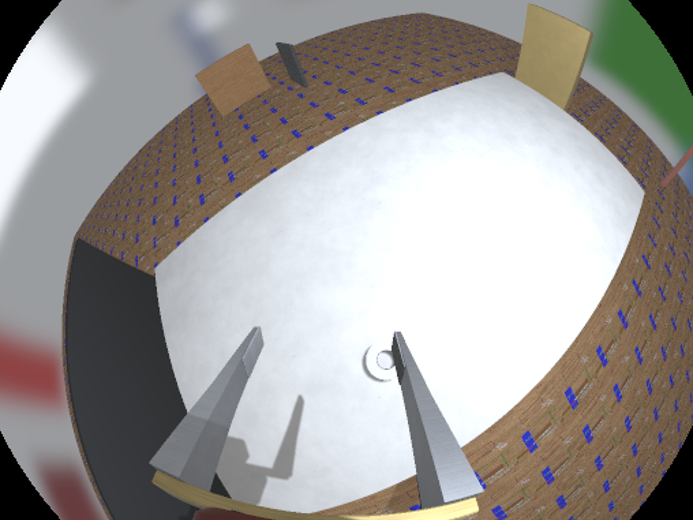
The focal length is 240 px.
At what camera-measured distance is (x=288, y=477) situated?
0.309m

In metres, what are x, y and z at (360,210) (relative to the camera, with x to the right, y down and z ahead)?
(0.030, -0.101, 0.486)

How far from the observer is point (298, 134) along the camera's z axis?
5.477ft

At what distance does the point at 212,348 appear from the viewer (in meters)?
0.437

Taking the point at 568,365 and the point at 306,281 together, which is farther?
the point at 568,365

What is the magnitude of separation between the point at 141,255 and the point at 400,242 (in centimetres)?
228.9

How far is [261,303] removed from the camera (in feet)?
1.488

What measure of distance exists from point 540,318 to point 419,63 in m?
2.724

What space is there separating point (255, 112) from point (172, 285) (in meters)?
2.210

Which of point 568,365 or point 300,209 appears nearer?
point 300,209

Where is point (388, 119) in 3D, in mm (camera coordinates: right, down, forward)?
(117, -395, 587)

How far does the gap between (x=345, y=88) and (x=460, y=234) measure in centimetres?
212.3

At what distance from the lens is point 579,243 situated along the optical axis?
0.352 m

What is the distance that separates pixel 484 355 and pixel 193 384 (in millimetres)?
598

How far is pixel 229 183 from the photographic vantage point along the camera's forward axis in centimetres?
162.2

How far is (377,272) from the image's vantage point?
1.411 ft

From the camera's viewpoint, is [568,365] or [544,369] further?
[568,365]

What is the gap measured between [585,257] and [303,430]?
0.676 meters

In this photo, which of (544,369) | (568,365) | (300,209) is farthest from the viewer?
(568,365)

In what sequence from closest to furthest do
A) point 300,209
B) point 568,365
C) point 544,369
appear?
point 544,369 < point 300,209 < point 568,365

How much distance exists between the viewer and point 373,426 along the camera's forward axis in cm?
32.9

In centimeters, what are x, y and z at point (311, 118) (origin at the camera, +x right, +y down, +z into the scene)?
(-28.6, -117.4, 172.8)

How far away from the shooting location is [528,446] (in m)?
0.638
